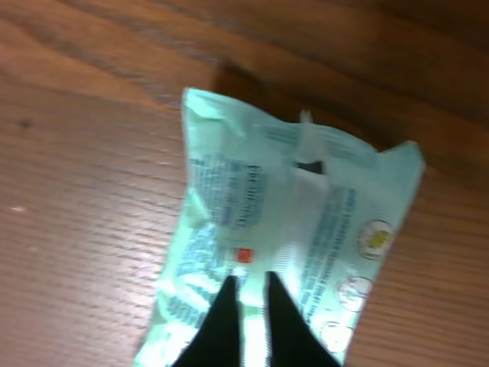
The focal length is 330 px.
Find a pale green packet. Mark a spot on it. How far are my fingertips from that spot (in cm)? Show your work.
Where the fingertips would meet: at (244, 303), depth ~ 9.5 cm
Pale green packet: at (275, 217), depth ~ 11.8 cm
Ahead = object depth - fingertip depth = 11.8 - 9.5 = 2.3 cm
Right of the fingertips ~ 1.1 cm
Down from the fingertips ~ -2.2 cm
Total distance = sqrt(ahead**2 + right**2 + down**2) = sqrt(2.3**2 + 1.1**2 + (-2.2)**2) = 3.4 cm
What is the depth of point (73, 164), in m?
0.130
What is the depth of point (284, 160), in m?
0.117
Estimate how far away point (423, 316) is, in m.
0.137
